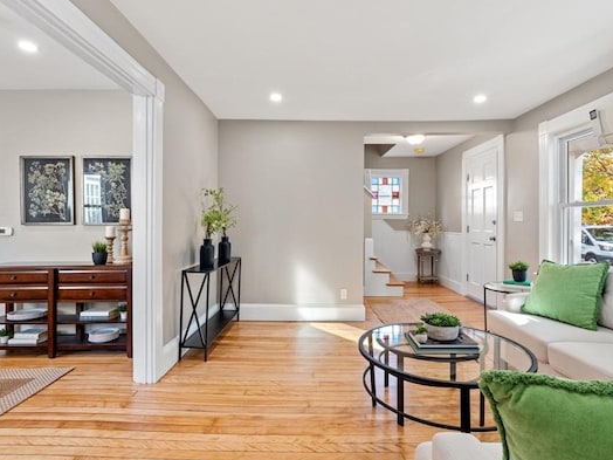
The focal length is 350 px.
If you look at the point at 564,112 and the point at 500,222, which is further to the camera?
the point at 500,222

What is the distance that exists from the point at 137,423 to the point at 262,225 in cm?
243

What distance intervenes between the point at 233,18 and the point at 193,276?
7.25 ft

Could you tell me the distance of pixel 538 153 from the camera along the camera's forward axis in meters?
3.52

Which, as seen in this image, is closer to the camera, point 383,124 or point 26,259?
point 26,259

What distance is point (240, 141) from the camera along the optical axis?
4.09m

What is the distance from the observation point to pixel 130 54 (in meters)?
2.21

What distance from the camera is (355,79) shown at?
114 inches

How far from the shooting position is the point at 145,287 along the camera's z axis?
249 cm

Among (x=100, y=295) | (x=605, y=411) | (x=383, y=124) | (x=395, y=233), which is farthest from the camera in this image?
(x=395, y=233)

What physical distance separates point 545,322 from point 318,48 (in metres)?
2.48

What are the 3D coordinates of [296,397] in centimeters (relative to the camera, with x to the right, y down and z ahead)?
(-6, 111, 229)

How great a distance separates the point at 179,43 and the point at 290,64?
0.80 metres

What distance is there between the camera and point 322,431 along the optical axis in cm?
192

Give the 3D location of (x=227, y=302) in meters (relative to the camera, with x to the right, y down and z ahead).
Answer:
(-0.94, 0.87, 4.15)

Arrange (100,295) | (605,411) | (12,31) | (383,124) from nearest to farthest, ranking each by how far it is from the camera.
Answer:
(605,411)
(12,31)
(100,295)
(383,124)

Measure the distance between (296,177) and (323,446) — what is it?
2888 mm

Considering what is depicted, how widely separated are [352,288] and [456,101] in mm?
2292

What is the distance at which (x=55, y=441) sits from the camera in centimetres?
186

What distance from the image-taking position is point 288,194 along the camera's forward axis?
4.09 meters

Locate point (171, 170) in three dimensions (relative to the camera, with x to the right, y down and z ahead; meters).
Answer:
(-1.08, -0.48, 2.81)

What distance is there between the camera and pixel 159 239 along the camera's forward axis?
2549mm

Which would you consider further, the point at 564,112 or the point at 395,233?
the point at 395,233
